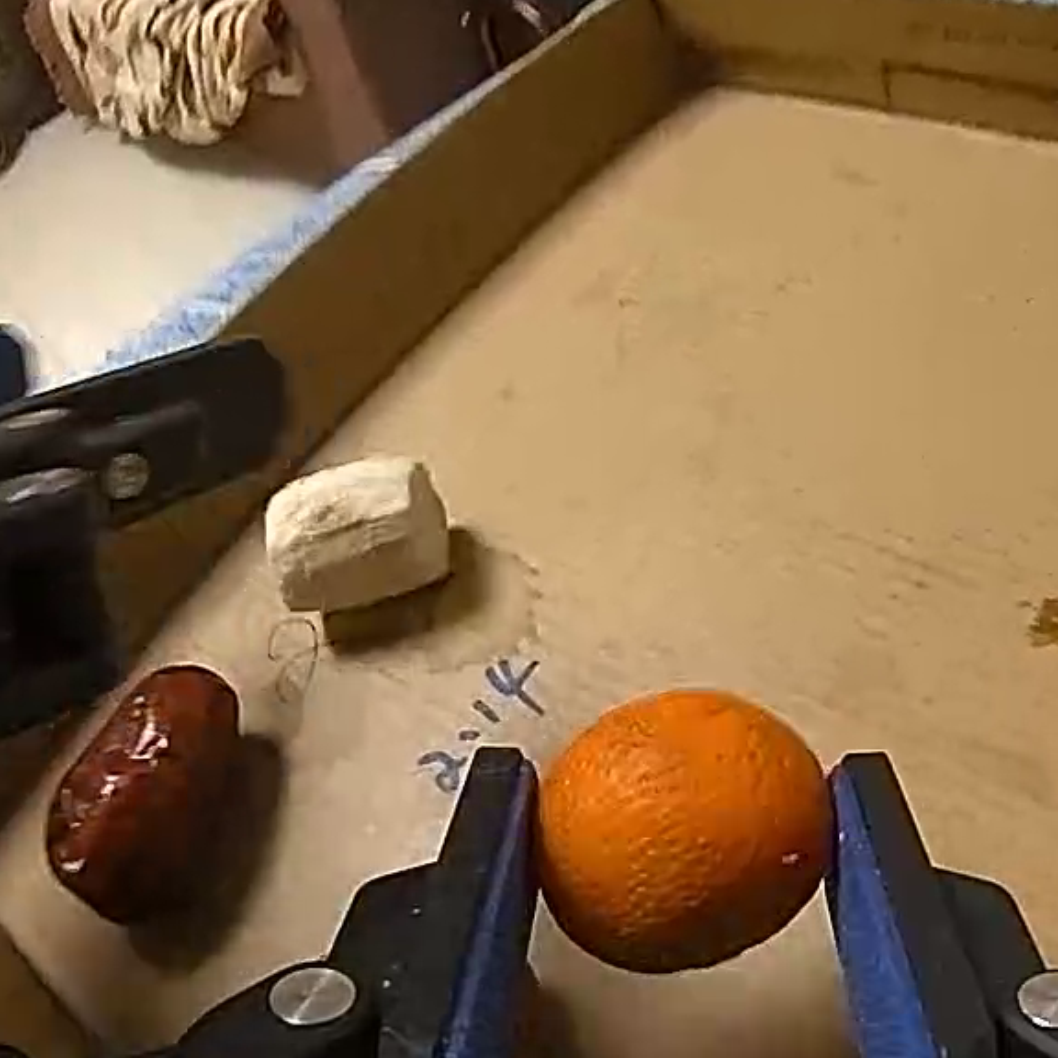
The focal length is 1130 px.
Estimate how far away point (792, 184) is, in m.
0.28
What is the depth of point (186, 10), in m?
1.71
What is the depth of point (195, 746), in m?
0.18
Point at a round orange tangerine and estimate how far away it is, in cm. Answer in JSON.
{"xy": [684, 825], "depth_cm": 10.4}
